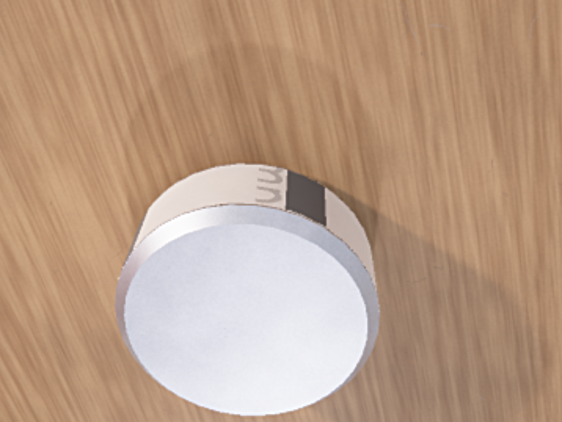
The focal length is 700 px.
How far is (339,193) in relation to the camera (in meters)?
0.239

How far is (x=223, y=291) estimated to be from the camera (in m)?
0.217

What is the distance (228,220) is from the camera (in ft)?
0.673

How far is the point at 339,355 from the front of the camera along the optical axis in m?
0.229

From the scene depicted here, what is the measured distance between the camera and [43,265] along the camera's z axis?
259 mm

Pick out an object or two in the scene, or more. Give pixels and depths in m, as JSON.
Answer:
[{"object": "can", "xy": [248, 291], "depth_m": 0.217}]

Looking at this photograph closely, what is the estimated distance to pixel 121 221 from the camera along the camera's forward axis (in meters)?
0.247

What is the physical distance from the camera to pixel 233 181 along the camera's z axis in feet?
0.717
